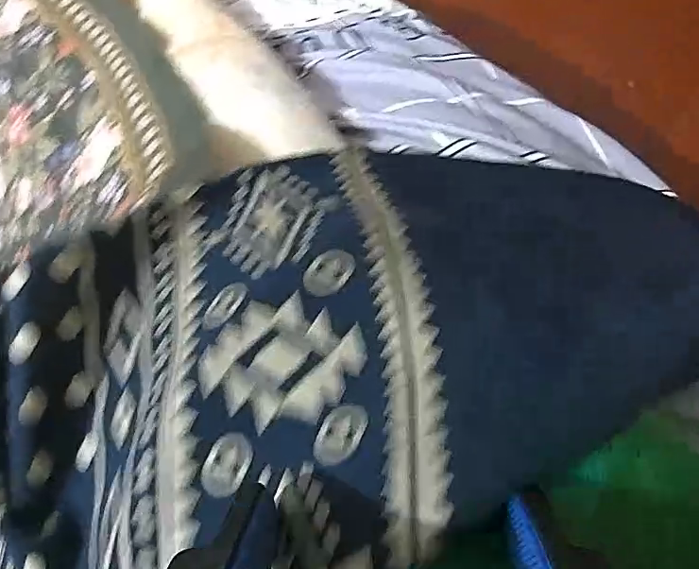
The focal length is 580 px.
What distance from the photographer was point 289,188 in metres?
0.193

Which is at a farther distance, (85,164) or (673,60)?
(673,60)

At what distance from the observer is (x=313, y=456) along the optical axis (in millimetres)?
126

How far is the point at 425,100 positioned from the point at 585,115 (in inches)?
16.86

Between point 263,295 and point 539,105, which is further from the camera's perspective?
point 539,105

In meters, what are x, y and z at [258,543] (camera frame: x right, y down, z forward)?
(-0.017, 0.047, 0.100)

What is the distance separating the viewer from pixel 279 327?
0.152 metres

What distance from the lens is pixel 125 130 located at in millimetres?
376

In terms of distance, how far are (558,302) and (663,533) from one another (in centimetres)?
6.5

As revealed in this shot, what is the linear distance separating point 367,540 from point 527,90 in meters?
0.348

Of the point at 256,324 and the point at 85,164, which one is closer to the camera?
the point at 256,324

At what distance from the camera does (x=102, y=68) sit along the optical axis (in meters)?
0.442

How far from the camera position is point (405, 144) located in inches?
12.44

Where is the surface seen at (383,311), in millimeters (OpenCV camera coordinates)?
(9, 7, 147)

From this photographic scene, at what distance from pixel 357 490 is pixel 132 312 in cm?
9.9

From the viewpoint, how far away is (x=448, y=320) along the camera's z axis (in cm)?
14.1

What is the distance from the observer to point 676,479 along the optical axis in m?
0.110

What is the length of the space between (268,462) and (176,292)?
0.226ft

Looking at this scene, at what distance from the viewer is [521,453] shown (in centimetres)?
11.5

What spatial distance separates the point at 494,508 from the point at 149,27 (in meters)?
0.446

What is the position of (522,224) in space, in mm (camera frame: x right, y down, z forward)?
(52, -19, 171)

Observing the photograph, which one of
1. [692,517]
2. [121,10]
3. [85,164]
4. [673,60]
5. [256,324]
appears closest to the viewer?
[692,517]

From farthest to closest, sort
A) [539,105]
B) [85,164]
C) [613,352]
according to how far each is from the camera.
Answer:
[85,164], [539,105], [613,352]
